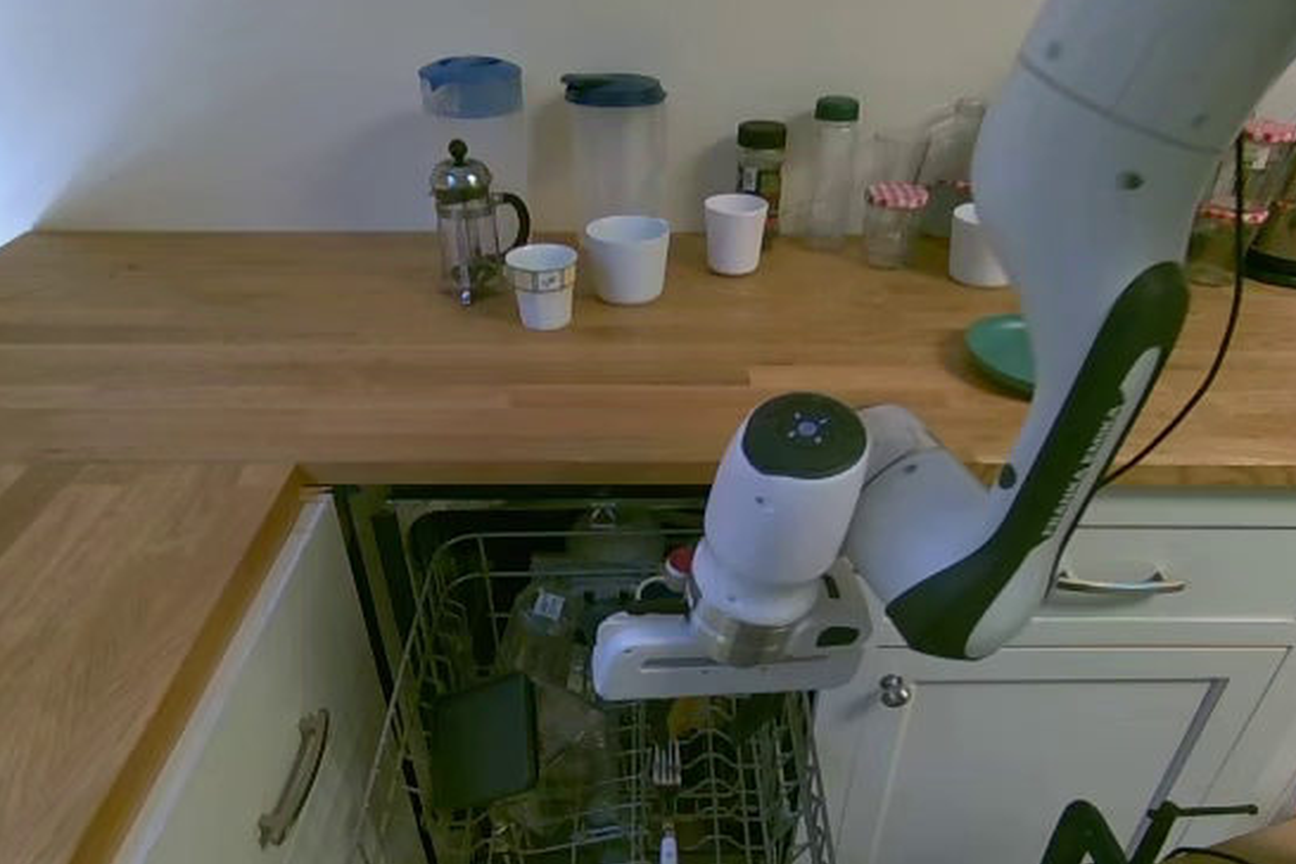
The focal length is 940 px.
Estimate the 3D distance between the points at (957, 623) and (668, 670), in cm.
21.2
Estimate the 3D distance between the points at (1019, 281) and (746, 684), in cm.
34.2
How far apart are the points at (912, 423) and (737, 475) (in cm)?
14.5
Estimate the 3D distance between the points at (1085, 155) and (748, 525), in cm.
24.9
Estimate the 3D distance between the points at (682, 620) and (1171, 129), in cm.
39.6
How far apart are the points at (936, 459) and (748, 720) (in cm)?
27.4
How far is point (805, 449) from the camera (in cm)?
53.1
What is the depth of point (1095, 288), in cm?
46.1
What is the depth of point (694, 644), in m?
0.656
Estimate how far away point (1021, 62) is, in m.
0.460
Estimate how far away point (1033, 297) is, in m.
0.483
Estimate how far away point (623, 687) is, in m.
0.684
